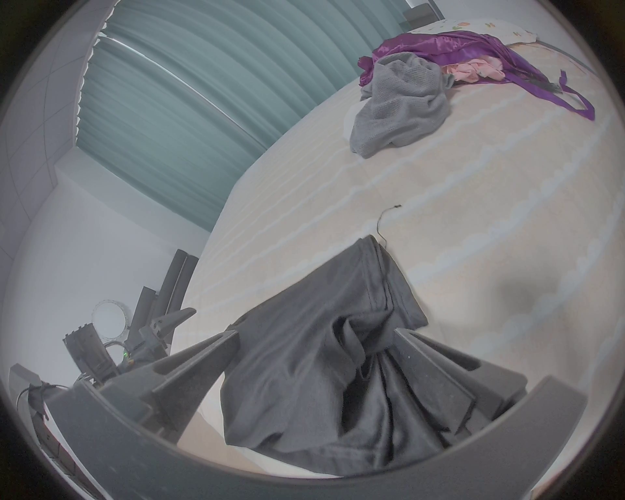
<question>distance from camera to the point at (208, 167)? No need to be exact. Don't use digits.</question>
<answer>One thousand five hundred three millimetres.</answer>
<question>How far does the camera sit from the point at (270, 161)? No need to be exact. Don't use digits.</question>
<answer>Eight hundred fifteen millimetres.</answer>
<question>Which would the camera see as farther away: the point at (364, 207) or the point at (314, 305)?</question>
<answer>The point at (364, 207).</answer>
